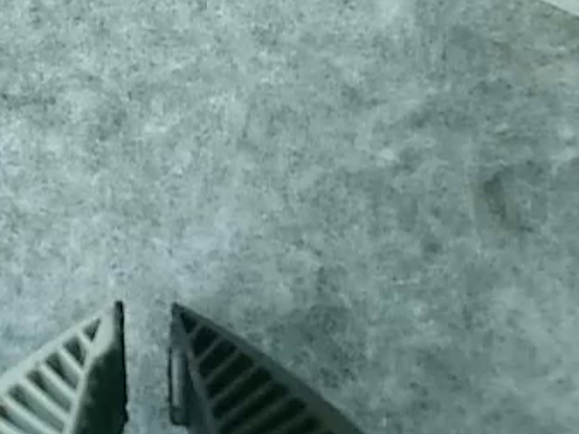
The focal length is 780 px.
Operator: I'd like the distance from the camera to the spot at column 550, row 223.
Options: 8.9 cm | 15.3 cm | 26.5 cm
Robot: 15.3 cm
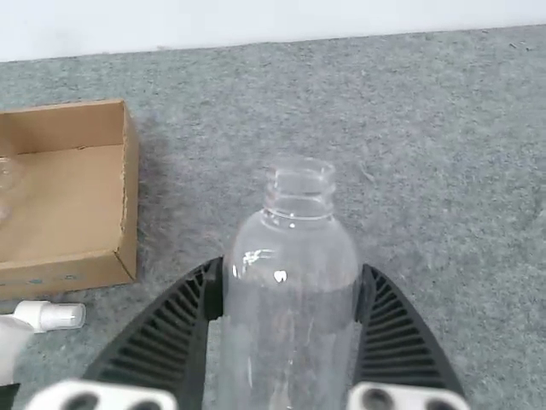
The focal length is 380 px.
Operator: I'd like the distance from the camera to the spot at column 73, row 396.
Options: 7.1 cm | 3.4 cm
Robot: 7.1 cm
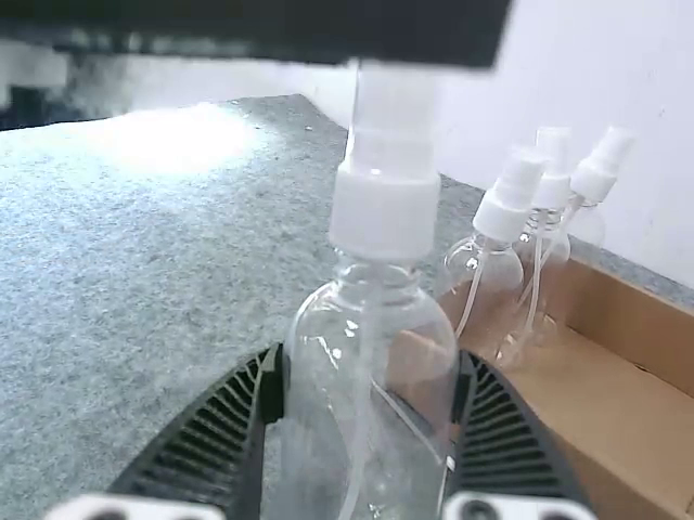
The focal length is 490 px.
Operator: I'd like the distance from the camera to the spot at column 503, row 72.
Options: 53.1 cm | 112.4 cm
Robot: 53.1 cm
